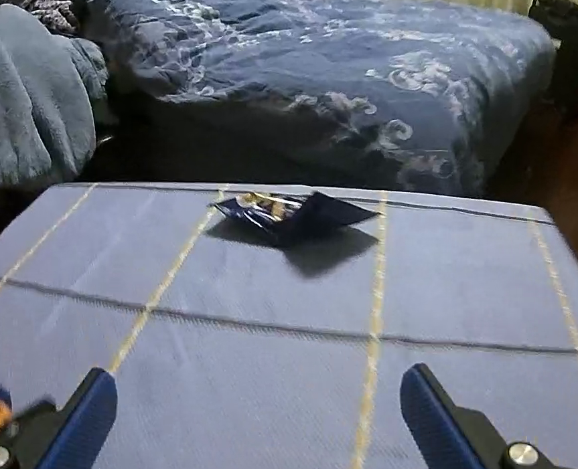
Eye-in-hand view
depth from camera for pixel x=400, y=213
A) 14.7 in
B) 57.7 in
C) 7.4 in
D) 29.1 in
A

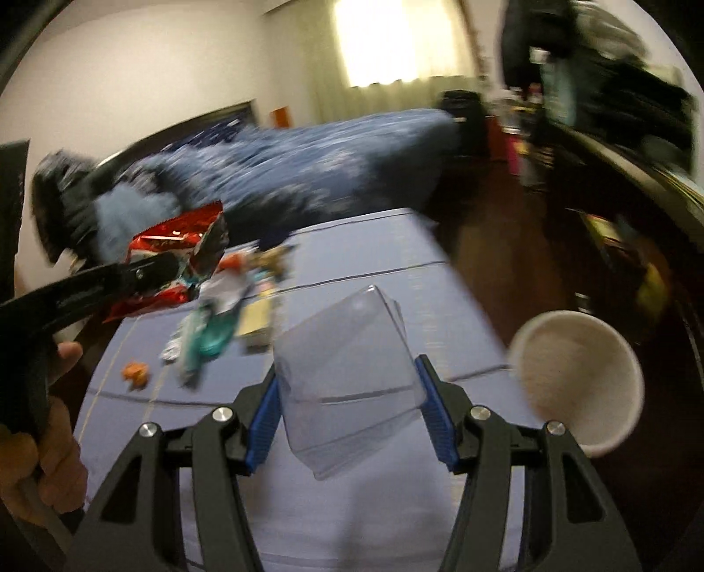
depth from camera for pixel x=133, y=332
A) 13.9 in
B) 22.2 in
A

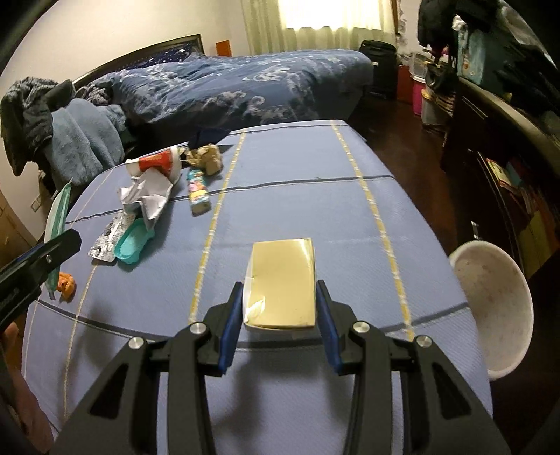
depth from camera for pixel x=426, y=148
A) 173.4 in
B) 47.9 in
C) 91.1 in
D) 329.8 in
B

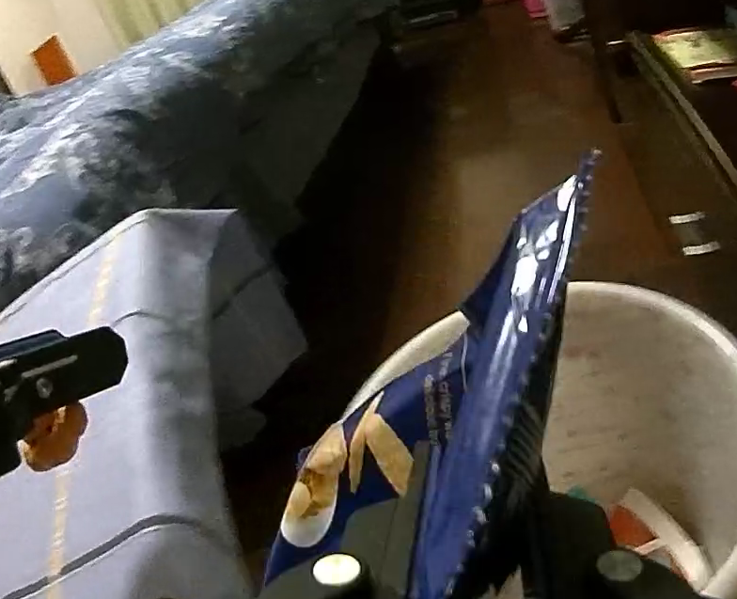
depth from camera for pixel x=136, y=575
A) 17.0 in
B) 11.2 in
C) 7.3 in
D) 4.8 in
C

